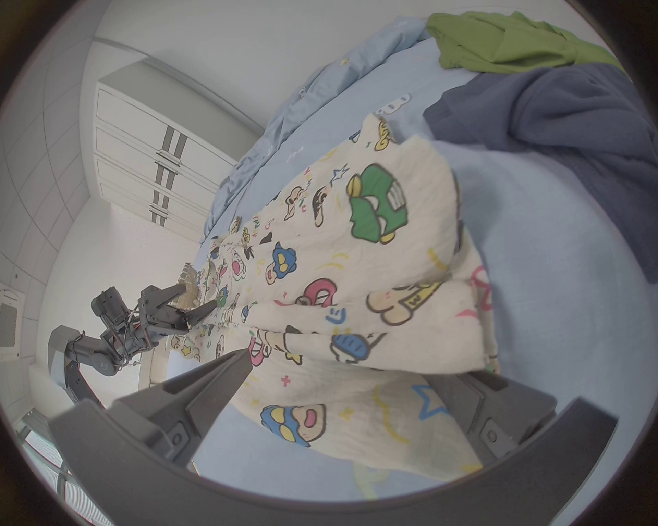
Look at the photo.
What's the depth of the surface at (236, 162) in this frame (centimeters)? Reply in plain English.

Relative to the camera, the surface at (236, 162) sits at a depth of 111.4 centimeters.

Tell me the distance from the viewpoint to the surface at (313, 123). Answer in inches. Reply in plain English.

The camera is separated from the surface at (313, 123) by 14.8 inches.

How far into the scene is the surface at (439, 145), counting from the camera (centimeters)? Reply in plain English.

Along the camera's viewing axis, the surface at (439, 145) is 10.7 centimeters out.

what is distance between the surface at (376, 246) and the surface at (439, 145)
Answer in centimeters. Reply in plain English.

A string stretched from the surface at (376, 246) to the surface at (439, 145) would measure 10.2 centimeters.

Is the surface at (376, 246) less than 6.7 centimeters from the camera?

no

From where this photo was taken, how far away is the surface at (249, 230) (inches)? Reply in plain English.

The range from the camera to the surface at (249, 230) is 11.8 inches.

